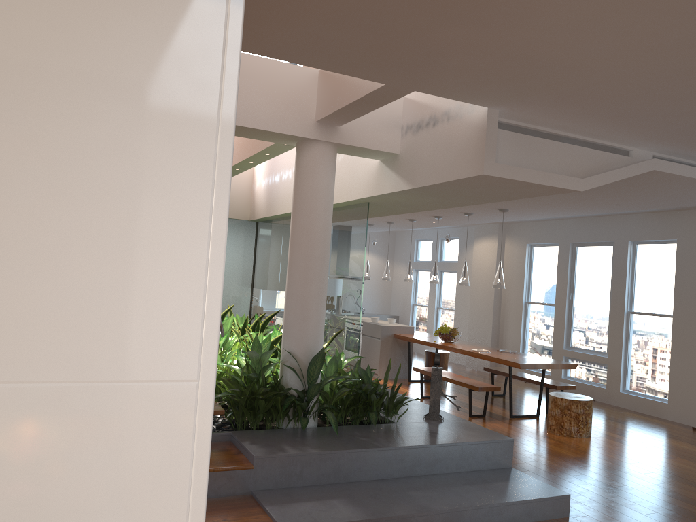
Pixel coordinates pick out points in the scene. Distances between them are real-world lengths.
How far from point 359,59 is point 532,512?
3085mm

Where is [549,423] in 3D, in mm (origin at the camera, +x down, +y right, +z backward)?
(1786, 2221, -6641)

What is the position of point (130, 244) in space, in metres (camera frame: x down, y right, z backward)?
(-0.03, -0.37, -1.03)

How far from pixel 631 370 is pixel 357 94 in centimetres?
644

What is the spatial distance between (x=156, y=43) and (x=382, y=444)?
3.69m

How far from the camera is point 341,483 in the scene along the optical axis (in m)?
4.04

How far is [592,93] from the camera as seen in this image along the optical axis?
11.5ft

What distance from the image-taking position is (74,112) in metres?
1.00

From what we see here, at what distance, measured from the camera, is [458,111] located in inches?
167

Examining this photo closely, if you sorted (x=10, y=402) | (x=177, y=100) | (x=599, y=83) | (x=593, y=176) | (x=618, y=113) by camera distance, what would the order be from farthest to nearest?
(x=593, y=176) > (x=618, y=113) > (x=599, y=83) > (x=177, y=100) > (x=10, y=402)

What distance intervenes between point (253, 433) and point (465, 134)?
2580 millimetres

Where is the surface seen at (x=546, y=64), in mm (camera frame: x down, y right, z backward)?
(-1017, 1028, -3117)

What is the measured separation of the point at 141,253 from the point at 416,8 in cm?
199

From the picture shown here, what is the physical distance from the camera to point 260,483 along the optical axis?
12.5ft

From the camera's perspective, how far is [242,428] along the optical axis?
451 centimetres

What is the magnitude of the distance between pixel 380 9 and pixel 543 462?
14.3 feet

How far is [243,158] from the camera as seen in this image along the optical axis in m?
6.44

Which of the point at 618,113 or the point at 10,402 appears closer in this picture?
the point at 10,402

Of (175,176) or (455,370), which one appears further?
(455,370)

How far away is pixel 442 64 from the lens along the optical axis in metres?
3.23

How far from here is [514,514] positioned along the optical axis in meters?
3.94

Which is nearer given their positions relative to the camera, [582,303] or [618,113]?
[618,113]

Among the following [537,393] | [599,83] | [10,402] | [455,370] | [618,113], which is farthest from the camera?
[455,370]
